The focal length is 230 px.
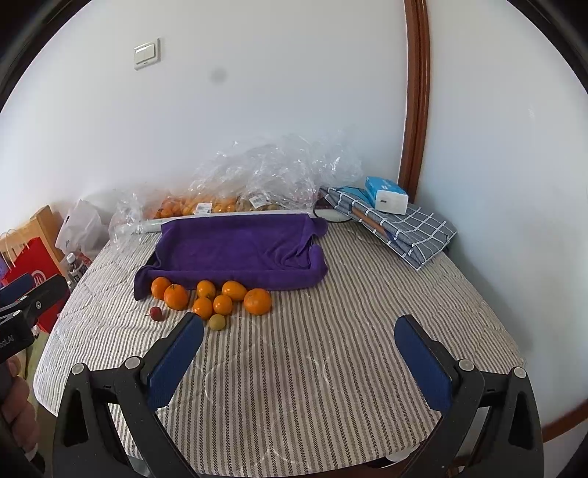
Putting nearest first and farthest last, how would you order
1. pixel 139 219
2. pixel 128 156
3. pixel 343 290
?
pixel 343 290 < pixel 139 219 < pixel 128 156

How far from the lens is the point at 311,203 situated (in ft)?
1.728

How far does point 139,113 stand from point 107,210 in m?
0.386

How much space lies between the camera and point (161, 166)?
57.8cm

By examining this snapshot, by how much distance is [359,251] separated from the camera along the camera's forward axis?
0.459 metres

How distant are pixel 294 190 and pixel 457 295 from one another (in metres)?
0.444

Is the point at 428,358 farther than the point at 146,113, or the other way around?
the point at 146,113

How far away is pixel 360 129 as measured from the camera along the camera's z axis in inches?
23.53

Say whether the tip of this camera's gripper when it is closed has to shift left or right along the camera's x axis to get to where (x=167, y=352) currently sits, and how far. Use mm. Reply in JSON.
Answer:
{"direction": "left", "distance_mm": 53}

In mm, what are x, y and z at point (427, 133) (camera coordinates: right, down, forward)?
(398, -358, 543)

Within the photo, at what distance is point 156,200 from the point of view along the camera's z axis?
532mm

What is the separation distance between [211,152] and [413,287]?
24.43 inches

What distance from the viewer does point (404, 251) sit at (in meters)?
0.424

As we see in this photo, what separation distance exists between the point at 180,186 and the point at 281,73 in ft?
1.487

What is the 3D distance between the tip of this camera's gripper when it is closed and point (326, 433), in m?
0.175

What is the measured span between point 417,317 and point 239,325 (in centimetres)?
27.4

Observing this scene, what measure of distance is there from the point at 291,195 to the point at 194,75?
1.497ft

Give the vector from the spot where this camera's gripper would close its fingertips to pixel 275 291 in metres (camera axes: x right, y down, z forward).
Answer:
(-0.039, 0.031, 0.238)

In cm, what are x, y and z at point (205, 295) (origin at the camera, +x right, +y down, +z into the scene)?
(-14.6, 7.1, 33.3)

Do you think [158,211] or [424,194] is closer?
[158,211]

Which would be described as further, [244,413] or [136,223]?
[136,223]

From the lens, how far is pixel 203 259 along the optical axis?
1.413 ft

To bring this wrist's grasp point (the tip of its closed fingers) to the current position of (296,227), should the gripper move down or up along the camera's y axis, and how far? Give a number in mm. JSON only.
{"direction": "up", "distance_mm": 89}

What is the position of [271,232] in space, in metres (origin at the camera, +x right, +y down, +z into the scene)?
(-0.058, -0.040, 0.501)

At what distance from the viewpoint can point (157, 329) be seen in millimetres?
290

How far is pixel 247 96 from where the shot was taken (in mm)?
507

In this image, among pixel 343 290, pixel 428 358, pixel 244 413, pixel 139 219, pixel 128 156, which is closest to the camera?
pixel 428 358
